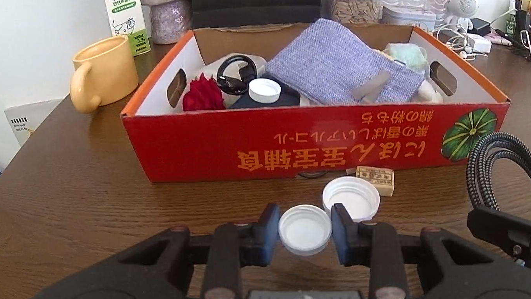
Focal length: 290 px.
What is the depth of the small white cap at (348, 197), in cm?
21.0
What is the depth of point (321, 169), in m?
0.24
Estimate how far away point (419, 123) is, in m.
0.21
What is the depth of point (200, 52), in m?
0.39
